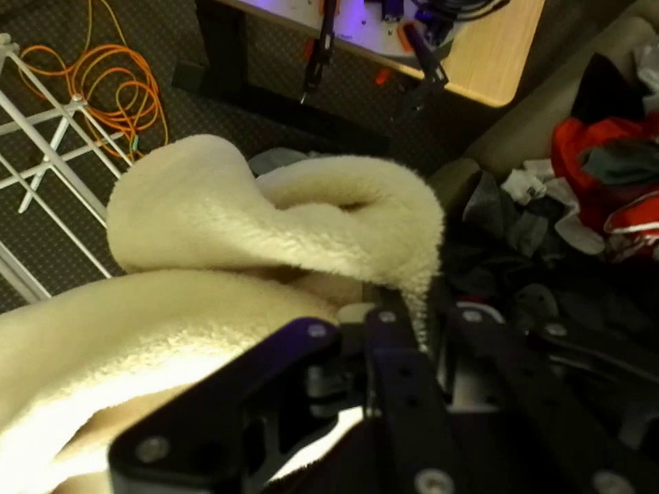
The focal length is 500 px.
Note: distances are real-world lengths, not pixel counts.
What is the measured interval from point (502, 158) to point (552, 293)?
35.6cm

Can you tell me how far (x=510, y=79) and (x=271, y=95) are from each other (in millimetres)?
865

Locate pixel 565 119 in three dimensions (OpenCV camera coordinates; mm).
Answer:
(550, -297, 1196)

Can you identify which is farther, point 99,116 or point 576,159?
point 99,116

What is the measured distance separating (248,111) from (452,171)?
2.083 ft

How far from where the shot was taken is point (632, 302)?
984 mm

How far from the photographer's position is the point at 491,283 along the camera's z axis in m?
1.016

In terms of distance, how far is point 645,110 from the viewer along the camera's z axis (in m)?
1.170

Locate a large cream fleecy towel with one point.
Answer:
[226,232]

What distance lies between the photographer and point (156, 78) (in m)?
1.477

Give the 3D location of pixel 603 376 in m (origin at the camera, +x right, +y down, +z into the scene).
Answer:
(0.059, 0.028, 0.111)

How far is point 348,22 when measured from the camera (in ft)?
2.337

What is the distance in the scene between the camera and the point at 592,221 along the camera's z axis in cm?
114.9

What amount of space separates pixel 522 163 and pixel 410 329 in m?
1.160

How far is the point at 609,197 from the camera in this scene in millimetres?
1098

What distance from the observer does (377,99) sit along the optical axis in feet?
5.243

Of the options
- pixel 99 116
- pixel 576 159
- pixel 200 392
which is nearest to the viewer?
pixel 200 392

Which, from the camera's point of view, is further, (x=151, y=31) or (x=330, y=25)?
(x=151, y=31)
